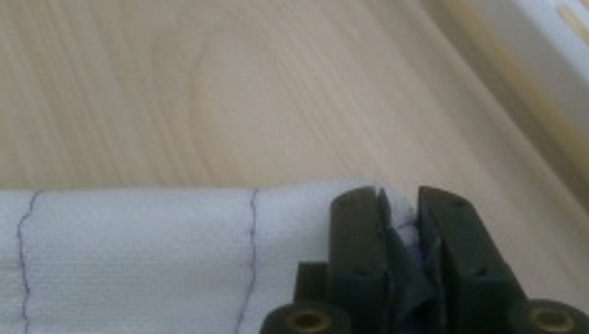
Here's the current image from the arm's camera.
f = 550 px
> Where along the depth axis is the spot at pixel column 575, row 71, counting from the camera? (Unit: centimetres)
about 11.9cm
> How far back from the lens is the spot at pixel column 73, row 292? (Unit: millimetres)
about 111mm
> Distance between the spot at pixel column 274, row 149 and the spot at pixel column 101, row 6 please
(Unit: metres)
about 0.070m
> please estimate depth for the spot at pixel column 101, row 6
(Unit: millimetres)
about 167mm
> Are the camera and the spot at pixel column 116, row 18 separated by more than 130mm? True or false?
true
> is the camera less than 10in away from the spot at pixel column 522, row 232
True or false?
true
